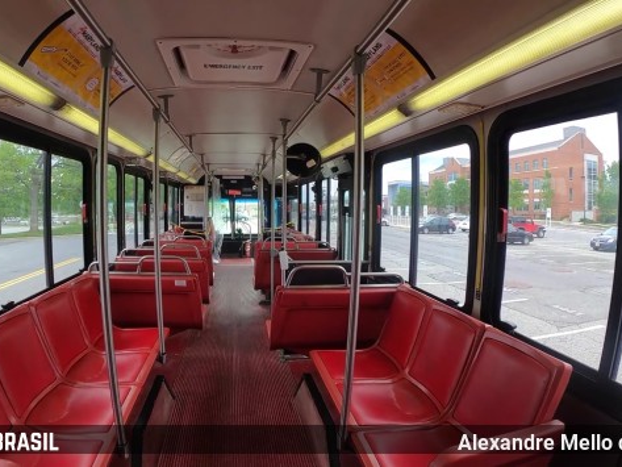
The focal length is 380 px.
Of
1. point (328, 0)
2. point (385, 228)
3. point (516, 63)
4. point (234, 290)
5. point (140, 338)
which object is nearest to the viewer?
point (328, 0)

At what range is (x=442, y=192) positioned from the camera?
429cm

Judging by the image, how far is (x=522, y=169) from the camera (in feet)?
10.6

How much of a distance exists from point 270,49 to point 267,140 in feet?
11.1

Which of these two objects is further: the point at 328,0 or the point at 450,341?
the point at 450,341

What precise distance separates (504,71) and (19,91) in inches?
124

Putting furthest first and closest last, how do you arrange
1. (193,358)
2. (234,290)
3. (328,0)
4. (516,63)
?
(234,290), (193,358), (516,63), (328,0)

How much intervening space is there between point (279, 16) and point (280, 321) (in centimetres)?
226

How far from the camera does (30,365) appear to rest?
220cm

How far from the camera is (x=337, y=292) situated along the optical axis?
129 inches

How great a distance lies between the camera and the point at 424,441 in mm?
2101

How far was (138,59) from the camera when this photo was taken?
2.49 meters

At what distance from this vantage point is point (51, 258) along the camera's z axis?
409 centimetres

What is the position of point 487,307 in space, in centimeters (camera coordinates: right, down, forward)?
(149, 63, 336)

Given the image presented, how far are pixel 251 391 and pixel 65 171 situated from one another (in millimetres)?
3508

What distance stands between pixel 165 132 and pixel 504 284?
168 inches

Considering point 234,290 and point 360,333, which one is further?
point 234,290

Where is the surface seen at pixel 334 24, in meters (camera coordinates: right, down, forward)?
(0.13, -1.19, 2.16)

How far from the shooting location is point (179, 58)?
2.55 meters

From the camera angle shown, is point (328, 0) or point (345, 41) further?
point (345, 41)

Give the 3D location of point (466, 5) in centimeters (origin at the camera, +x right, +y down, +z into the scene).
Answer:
(75, -111, 190)

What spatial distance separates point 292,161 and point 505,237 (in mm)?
2350

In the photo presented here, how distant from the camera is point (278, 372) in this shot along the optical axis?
3705mm
